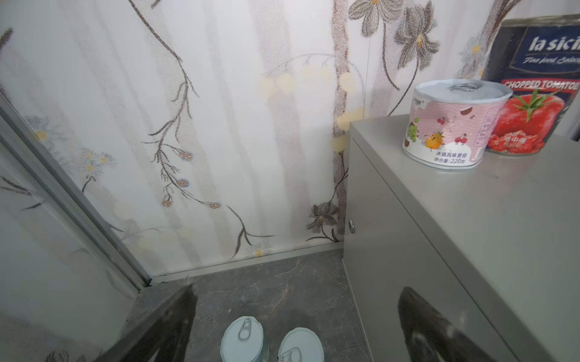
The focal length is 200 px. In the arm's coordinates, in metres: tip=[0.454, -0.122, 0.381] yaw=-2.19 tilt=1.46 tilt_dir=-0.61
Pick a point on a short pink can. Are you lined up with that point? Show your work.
Short pink can: at (456, 107)
Going straight down, the gripper lands at: (297, 317)
Gap right in the picture ≈ 0.139 m
Gap up in the picture ≈ 0.121 m
Picture right, in the arm's axes = (cos(yaw), sin(yaw)) = (cos(-2.19), sin(-2.19)) = (-0.580, -0.814)
Picture up, in the arm's axes = (-sin(yaw), cos(yaw)) = (0.814, -0.580)
Move = gap right × picture right + gap up × picture up = 0.139 × (-0.580, -0.814) + 0.121 × (0.814, -0.580) = (0.018, -0.183) m
Goal = tip + move = (0.454, -0.122) + (0.018, -0.183) = (0.472, -0.305) m
Length of the move = √(0.018² + (-0.183)²) = 0.184 m
Lined up (within 0.02 m)? 0.184 ≥ 0.02, so no
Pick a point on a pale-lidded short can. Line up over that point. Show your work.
Pale-lidded short can: at (244, 342)
Going straight down, the gripper lands at: (297, 317)
Gap right in the picture ≈ -0.107 m
Gap up in the picture ≈ 0.098 m (measured in the arm's xy plane; from this camera angle, the point appears below the landing spot)
Picture right, in the arm's axes = (cos(yaw), sin(yaw)) = (cos(-2.19), sin(-2.19)) = (-0.580, -0.814)
Picture up, in the arm's axes = (-sin(yaw), cos(yaw)) = (0.814, -0.580)
Move = gap right × picture right + gap up × picture up = -0.107 × (-0.580, -0.814) + 0.098 × (0.814, -0.580) = (0.142, 0.030) m
Goal = tip + move = (0.454, -0.122) + (0.142, 0.030) = (0.596, -0.092) m
Length of the move = √(0.142² + 0.030²) = 0.145 m
Lined up before the move (within 0.02 m)? 0.145 ≥ 0.02, so no
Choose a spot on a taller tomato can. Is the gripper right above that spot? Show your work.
Taller tomato can: at (534, 55)
Going straight down, the gripper lands at: (297, 317)
Gap right in the picture ≈ 0.208 m
Gap up in the picture ≈ 0.143 m
Picture right, in the arm's axes = (cos(yaw), sin(yaw)) = (cos(-2.19), sin(-2.19)) = (-0.580, -0.814)
Picture up, in the arm's axes = (-sin(yaw), cos(yaw)) = (0.814, -0.580)
Move = gap right × picture right + gap up × picture up = 0.208 × (-0.580, -0.814) + 0.143 × (0.814, -0.580) = (-0.004, -0.252) m
Goal = tip + move = (0.454, -0.122) + (-0.004, -0.252) = (0.450, -0.374) m
Length of the move = √((-0.004)² + (-0.252)²) = 0.252 m
Lined up (within 0.02 m)? 0.252 ≥ 0.02, so no
